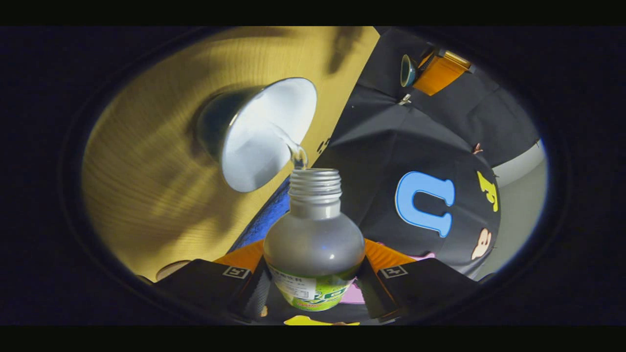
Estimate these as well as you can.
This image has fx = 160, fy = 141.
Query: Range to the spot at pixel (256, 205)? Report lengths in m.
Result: 0.320 metres.
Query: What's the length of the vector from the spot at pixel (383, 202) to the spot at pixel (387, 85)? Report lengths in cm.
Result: 57.8 centimetres.
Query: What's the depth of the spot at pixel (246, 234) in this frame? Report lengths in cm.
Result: 30.7 centimetres.
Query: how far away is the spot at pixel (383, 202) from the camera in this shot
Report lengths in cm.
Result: 49.7 centimetres.
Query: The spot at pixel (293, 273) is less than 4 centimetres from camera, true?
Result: No.
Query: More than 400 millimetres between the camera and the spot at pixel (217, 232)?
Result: No.
